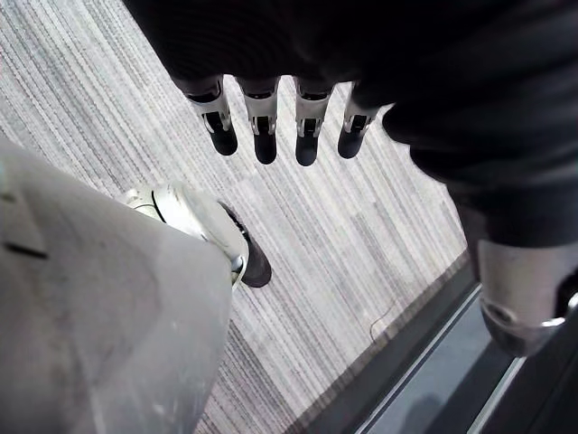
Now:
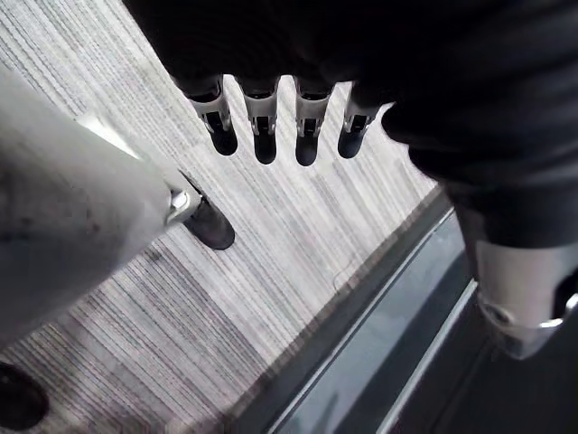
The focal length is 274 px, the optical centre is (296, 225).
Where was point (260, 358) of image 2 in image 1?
[288, 408]
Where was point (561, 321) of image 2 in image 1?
on the gripper
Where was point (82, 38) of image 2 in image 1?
[148, 78]
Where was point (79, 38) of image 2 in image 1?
[145, 78]
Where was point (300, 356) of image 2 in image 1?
[330, 410]
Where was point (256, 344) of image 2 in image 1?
[286, 392]
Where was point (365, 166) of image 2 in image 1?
[407, 206]
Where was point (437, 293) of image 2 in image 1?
[488, 354]
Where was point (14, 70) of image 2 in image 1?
[83, 105]
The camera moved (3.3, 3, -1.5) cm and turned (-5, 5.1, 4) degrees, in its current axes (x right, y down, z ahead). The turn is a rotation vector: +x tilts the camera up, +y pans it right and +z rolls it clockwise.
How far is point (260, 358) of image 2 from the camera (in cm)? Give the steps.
In image 1: (288, 408)
Lens distortion: small
Without the rotation = (288, 408) rotated by (5, -5.1, -4) degrees = (276, 377)
Disparity in y = 377 - 358 = 19 px
Pixels from centre = 377 - 225 = 152 px
Depth = (focal length * move down - pixels from centre * move ahead) / disparity = (274 * 3 - 152 * (-1.5)) / 19 = (822 - (-228)) / 19 = 1050 / 19 = 55.3 cm
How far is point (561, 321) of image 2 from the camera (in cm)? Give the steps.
In image 1: it moves with the camera, so can't triangulate
Depth ~ 8.4 cm
